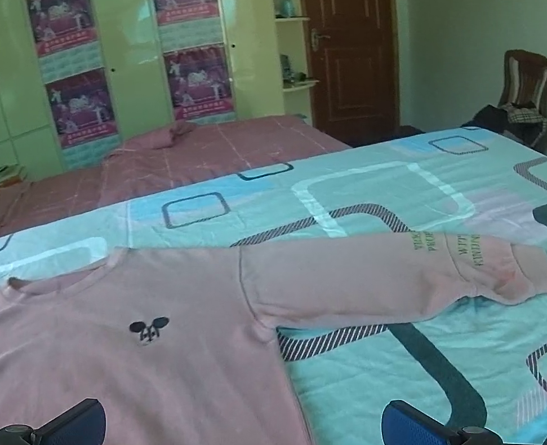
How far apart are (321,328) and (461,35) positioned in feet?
9.973

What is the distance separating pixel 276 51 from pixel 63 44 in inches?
52.62

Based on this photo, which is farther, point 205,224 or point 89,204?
point 89,204

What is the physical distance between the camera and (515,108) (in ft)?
6.711

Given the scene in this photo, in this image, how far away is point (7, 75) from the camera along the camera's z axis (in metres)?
2.124

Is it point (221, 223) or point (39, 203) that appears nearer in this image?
point (221, 223)

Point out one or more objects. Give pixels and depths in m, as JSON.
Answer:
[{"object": "bed sheet", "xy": [528, 364], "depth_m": 0.329}, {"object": "pink long-sleeved sweatshirt", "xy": [145, 364], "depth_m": 0.382}, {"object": "chair", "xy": [525, 87], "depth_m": 2.145}]

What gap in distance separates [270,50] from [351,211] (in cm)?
229.0

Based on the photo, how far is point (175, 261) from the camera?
547 millimetres

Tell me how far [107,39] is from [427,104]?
2481 millimetres

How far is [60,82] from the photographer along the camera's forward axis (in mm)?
2275

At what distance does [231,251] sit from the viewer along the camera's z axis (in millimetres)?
555

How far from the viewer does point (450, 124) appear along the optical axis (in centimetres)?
307.3

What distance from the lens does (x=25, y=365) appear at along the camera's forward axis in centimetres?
38.4

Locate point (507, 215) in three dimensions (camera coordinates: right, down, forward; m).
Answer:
(0.357, -0.025, 0.576)

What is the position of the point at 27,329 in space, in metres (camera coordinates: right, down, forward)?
(-0.300, 0.119, 0.439)

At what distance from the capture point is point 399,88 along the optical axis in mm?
3529

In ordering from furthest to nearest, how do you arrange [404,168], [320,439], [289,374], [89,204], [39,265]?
[89,204] → [404,168] → [39,265] → [289,374] → [320,439]
